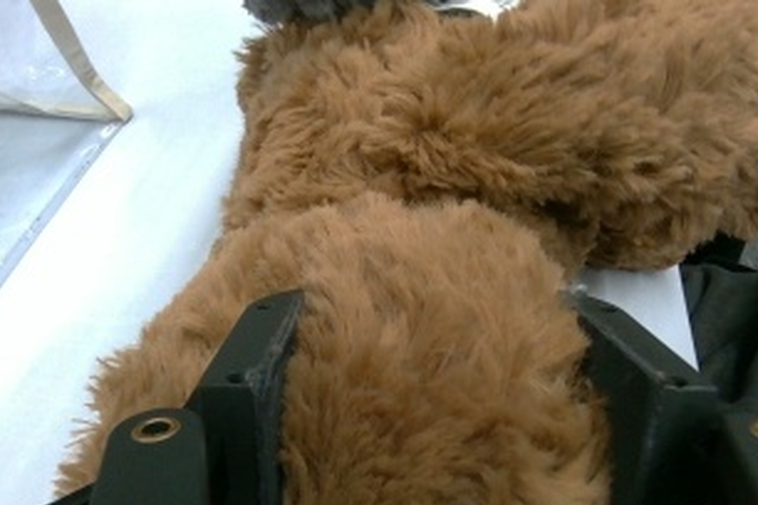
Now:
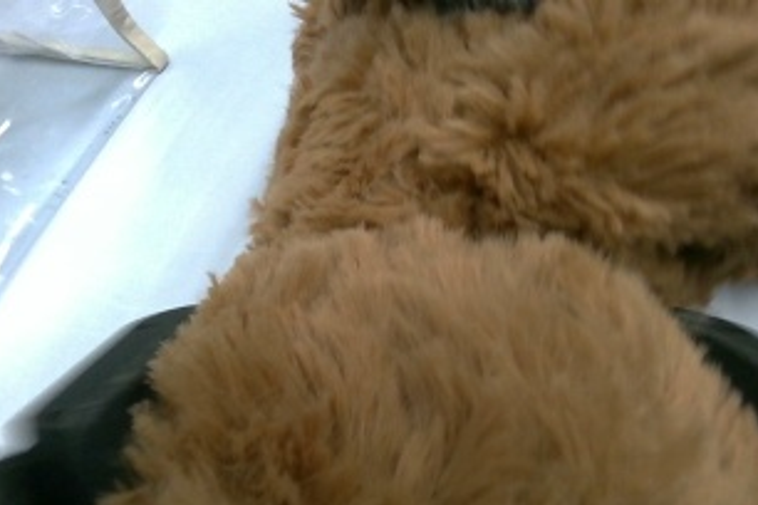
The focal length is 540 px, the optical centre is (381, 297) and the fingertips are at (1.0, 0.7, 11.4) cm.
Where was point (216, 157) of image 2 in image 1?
[178, 192]
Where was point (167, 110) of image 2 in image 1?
[132, 155]
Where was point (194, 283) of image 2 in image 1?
[164, 294]
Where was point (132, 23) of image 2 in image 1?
[100, 81]
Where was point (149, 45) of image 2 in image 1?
[116, 100]
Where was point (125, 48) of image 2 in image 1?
[93, 102]
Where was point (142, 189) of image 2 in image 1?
[111, 223]
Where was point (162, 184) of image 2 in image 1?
[135, 213]
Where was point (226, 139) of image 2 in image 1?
[187, 178]
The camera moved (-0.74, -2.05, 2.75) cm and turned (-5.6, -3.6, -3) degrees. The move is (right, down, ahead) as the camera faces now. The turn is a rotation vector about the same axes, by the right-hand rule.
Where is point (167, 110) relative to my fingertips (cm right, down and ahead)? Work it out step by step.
In image 1: (132, 155)
Lens distortion: small
Corrected for the turn = (132, 155) rotated by (5.6, 3.6, 3) degrees = (174, 89)
Disparity in y = 89 − 110 = -21 px
Pixels from centre = 89 − 297 = -208 px
Depth = (focal length × move down − pixels from centre × move ahead) ÷ disparity = (540 × (-2.05) − (-208) × 2.75) ÷ (-21) = (-1107 − (-572)) ÷ (-21) = -535 ÷ (-21) = 25.5 cm
Right of the camera ≈ -10.3 cm
Down from the camera ≈ -9.0 cm
Offset = (right, down, depth) − fingertips = (-10.3, -9.0, 25.5) − (1.0, 0.7, 11.4) = (-11.3, -9.7, 14.1) cm
Would closing now pinch that exact spot? no
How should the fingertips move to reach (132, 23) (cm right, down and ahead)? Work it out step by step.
In image 1: (100, 81)
Lens distortion: small
Corrected for the turn = (100, 81) rotated by (5.6, 3.6, 3) degrees = (143, 11)
Disparity in y = 11 − 23 = -12 px
Pixels from centre = 11 − 297 = -286 px
Depth = (focal length × move down − pixels from centre × move ahead) ÷ disparity = (540 × (-2.05) − (-286) × 2.75) ÷ (-12) = (-1107 − (-786.5)) ÷ (-12) = -320.5 ÷ (-12) = 26.7 cm
Right of the camera ≈ -12.5 cm
Down from the camera ≈ -13.7 cm
Offset = (right, down, depth) − fingertips = (-12.5, -13.7, 26.7) − (1.0, 0.7, 11.4) = (-13.5, -14.4, 15.3) cm
Would closing now pinch that exact spot? no
